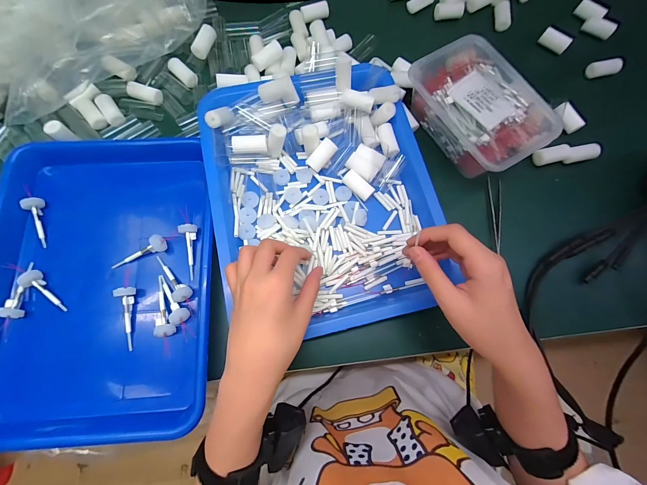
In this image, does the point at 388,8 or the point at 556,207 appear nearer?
the point at 556,207

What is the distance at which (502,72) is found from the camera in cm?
35.6

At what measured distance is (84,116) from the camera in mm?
370

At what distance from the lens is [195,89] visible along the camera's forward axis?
38.5 cm

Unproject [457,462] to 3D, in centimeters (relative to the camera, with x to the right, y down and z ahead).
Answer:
(11.4, 18.7, 23.7)

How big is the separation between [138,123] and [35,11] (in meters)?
0.163

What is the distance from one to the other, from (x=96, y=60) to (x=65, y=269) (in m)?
0.275

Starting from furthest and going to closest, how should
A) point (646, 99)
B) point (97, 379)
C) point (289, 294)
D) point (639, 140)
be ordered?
1. point (646, 99)
2. point (639, 140)
3. point (97, 379)
4. point (289, 294)

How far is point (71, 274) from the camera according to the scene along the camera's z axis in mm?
340

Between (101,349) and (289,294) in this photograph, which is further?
(101,349)

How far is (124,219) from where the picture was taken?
16.28 inches

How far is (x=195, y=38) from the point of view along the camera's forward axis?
0.382 meters

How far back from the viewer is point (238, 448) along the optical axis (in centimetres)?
23.5

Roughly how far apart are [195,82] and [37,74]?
19.4 cm

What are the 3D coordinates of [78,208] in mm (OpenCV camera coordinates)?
(-332, -47, 380)

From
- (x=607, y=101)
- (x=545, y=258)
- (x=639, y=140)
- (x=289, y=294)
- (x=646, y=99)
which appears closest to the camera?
(x=289, y=294)

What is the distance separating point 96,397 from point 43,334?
9.6 cm

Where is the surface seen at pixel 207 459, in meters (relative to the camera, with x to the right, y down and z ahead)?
(-0.101, 0.190, 0.244)

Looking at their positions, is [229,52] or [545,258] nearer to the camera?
[545,258]

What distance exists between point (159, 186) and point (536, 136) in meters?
0.538

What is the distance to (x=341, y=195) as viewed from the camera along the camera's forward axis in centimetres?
35.7

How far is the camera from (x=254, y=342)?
0.767 feet

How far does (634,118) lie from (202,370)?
0.703 metres
